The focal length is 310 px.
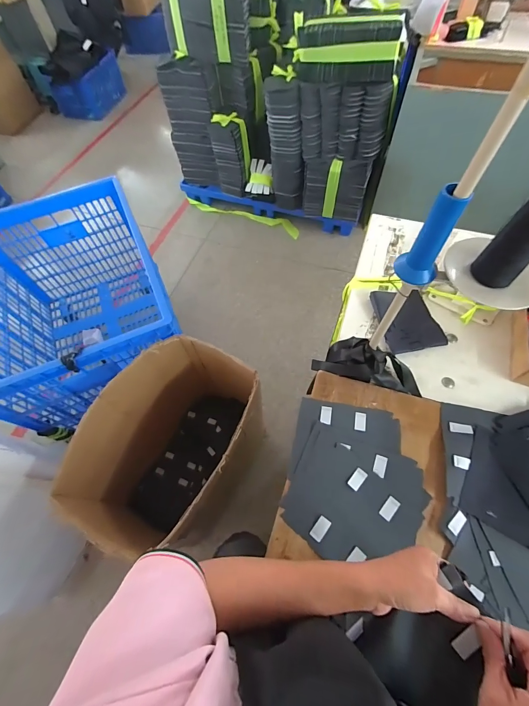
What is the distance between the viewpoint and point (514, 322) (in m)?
0.720

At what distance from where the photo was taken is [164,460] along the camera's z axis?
53.86 inches

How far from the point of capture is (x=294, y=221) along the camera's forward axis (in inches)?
89.04

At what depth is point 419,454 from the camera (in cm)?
59.0

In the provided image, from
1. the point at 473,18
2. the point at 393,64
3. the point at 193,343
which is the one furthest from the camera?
the point at 473,18

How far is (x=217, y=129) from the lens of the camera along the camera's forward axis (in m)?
1.857

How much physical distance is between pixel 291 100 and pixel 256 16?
2.070 ft

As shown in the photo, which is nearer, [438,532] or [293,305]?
[438,532]

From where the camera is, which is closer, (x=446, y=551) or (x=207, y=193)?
(x=446, y=551)

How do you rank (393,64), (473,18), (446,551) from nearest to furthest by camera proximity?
(446,551), (393,64), (473,18)

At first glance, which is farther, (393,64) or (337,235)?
(337,235)

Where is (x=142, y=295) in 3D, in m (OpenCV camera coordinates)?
(-0.715, -0.338, 1.798)

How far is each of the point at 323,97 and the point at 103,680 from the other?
2.031m

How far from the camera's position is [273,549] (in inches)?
20.77

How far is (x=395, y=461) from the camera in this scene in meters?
0.575

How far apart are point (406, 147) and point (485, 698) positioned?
82.83 inches

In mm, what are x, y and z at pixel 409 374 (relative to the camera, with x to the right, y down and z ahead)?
(303, 45, 642)

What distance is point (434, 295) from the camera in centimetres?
77.7

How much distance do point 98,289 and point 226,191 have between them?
3.855 ft

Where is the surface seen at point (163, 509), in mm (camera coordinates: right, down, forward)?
(-430, 663, 1311)

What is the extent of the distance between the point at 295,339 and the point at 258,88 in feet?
5.013

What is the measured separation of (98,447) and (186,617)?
802 mm

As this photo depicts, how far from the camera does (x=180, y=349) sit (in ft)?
3.246
